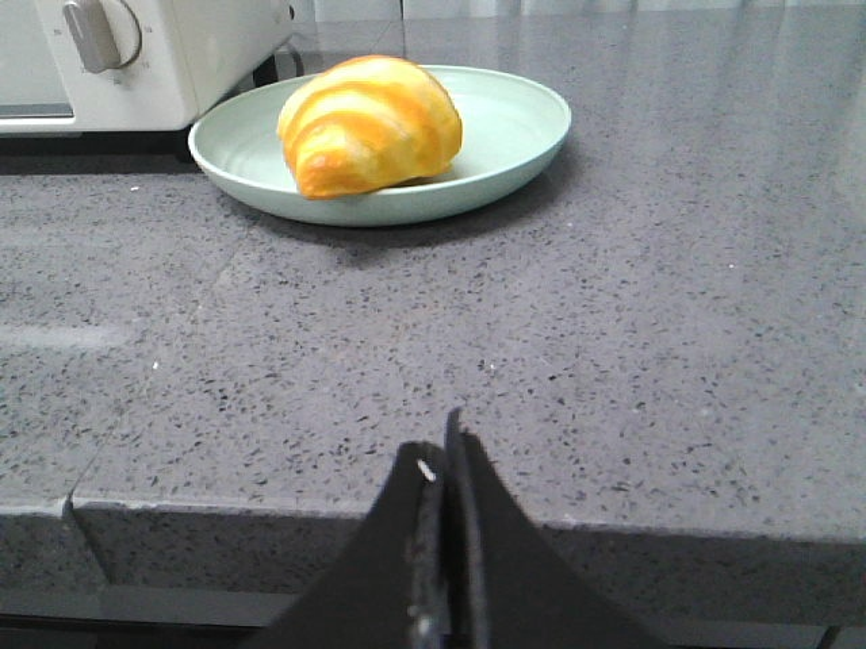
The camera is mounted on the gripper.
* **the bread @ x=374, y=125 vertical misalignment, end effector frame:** Up by 46 millimetres.
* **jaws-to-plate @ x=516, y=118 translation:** Right by 45 millimetres, then up by 39 millimetres, then forward by 304 millimetres.
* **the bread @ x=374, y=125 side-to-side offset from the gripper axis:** Left by 26 millimetres.
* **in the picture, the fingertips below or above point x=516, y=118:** Below.
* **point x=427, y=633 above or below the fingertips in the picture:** Below.
